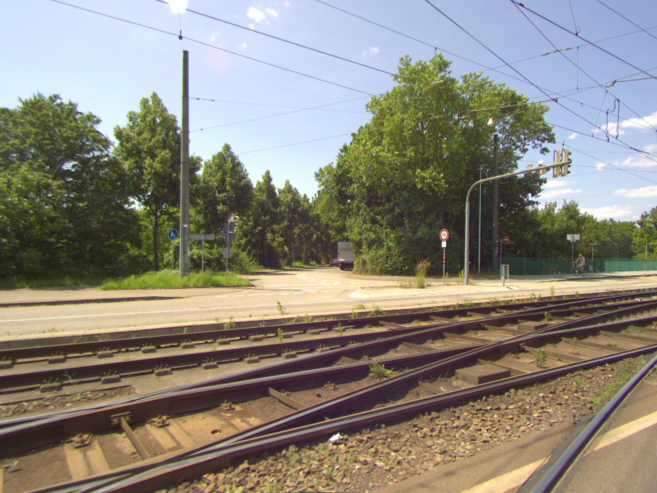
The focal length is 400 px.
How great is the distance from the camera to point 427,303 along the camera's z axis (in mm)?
11870

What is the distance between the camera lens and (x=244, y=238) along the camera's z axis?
1934 inches

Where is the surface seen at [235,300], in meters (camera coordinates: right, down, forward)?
(-3.04, 1.68, 13.07)

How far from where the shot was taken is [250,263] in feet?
151

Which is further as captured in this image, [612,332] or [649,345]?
[612,332]

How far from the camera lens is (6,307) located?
10.8 meters

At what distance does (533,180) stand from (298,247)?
4717 cm

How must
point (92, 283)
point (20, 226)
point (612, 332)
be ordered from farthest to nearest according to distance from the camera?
1. point (20, 226)
2. point (92, 283)
3. point (612, 332)

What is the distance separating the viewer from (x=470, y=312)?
36.6ft

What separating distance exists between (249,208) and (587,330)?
142 ft

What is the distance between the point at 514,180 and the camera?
1448 inches

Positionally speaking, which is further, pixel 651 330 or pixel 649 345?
pixel 651 330

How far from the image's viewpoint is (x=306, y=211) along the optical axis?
62.3 meters

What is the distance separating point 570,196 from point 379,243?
69.3ft

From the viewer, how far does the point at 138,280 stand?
726 inches

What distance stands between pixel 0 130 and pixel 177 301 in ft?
58.8

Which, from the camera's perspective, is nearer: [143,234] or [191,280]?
[191,280]

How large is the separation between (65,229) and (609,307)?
2598cm

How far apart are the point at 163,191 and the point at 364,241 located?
63.6 ft

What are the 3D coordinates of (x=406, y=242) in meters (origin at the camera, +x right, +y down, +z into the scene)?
(6.50, -0.31, 34.19)

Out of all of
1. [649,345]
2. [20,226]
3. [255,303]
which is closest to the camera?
[649,345]

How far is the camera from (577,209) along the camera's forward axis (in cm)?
4111

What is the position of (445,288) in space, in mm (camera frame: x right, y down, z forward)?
(5305, 1821, 18603)
